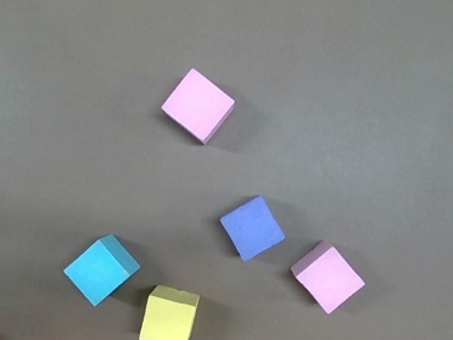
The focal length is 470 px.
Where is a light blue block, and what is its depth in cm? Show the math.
Position in the image: (106, 265)
Opposite edges: (79, 288), (124, 249)
Span in pixels = √((124 - 79)² + (288 - 249)²) = 60 px
True span ≈ 7.2 cm
Depth = focal length · true span / span in pixels = 470 · 7.2 / 60 = 56.4 cm
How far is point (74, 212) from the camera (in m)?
0.63
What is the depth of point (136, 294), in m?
0.64
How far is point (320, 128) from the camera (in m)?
0.61
